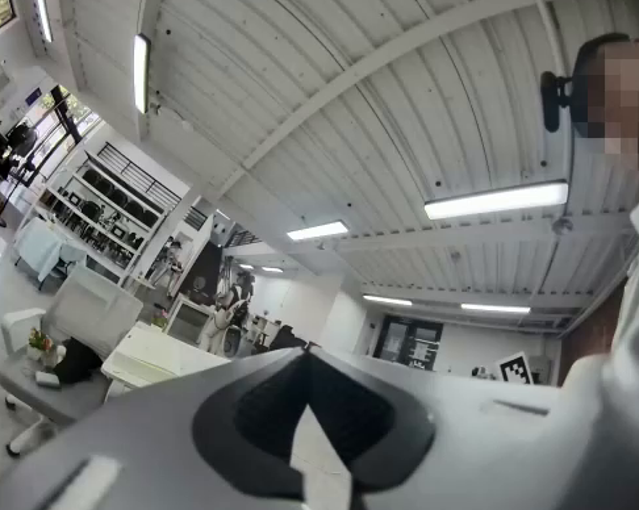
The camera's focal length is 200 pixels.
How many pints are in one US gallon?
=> Eight pints
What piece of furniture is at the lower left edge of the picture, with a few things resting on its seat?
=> It is an office chair with a grey seat.
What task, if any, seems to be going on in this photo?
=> No clear task is visible, as the camera is tilted and mostly shows the room and its ceiling.
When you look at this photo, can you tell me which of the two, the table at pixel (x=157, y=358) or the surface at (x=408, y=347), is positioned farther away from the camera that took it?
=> the surface at (x=408, y=347)
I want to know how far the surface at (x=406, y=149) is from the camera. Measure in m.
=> around 1.68 m
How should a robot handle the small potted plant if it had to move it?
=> Grip it gently by the pot and keep it upright so the leaves aren't crushed and nothing spills.
